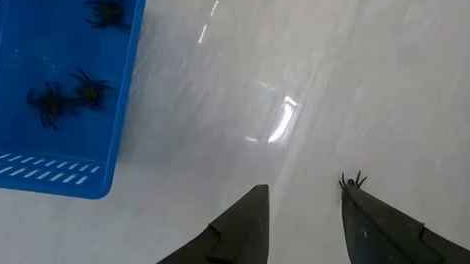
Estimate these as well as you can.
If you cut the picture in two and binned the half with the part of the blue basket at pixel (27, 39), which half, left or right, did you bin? Left
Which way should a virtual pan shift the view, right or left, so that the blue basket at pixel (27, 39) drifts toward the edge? Right
